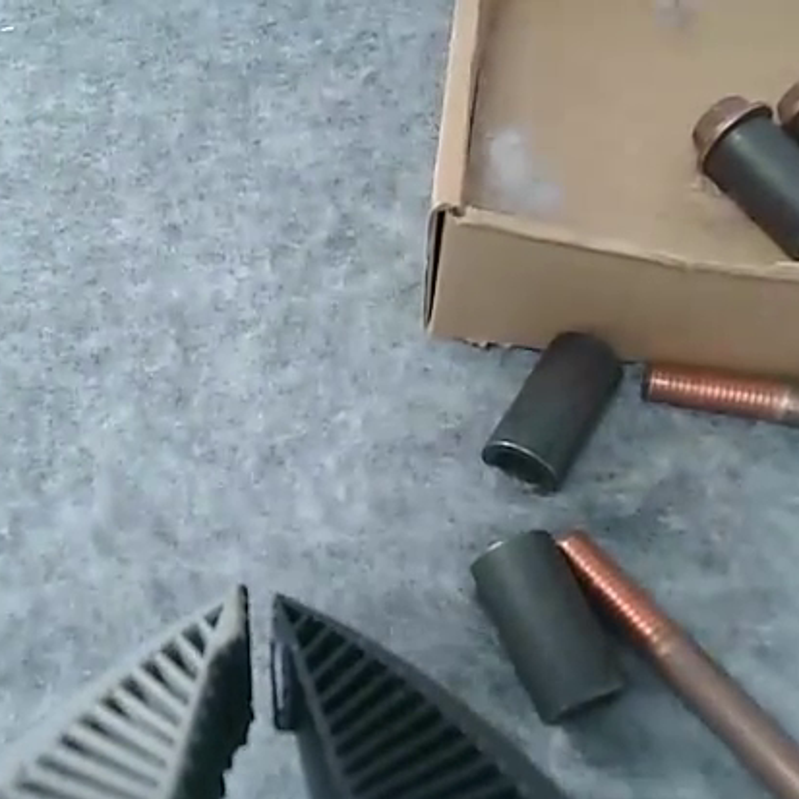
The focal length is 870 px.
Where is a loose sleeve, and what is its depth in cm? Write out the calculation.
Position in the image: (554, 411)
Edge pixels: (515, 477), (600, 338)
Apparent size = √((600 − 515)² + (477 − 338)²) = 163 px
True size ≈ 3.5 cm
Distance from the camera = focal length × true size ÷ apparent size = 870 × 3.5 ÷ 163 = 18.7 cm
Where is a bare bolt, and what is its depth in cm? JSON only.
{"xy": [792, 403], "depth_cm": 18.4}
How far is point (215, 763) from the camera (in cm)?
10.5
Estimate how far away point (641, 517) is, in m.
0.18
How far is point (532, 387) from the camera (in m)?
0.18
